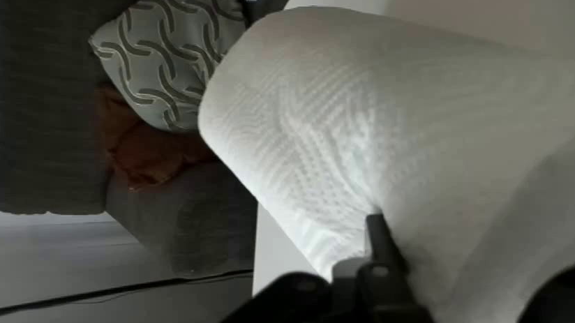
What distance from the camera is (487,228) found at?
134 mm

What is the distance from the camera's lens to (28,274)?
5.906 ft

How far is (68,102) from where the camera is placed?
1.499m

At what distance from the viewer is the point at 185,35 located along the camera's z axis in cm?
137.5

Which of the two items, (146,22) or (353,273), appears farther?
(146,22)

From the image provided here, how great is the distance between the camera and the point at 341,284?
0.127 meters

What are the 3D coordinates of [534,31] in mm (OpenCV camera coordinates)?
(139, -73, 282)

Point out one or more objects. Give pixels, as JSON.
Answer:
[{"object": "paper towel roll", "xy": [432, 104]}]

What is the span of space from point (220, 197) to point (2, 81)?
0.765 meters

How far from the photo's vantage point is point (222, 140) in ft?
0.994

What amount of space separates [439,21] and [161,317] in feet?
5.744

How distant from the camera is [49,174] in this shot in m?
1.560

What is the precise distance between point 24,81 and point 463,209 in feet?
5.154

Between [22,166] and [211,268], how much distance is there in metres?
0.720

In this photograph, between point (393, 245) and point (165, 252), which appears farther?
point (165, 252)

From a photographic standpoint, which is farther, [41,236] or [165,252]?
[41,236]

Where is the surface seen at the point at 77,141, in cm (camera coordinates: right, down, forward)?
(-59.7, -5.5, 153.1)

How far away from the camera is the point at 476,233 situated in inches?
5.27
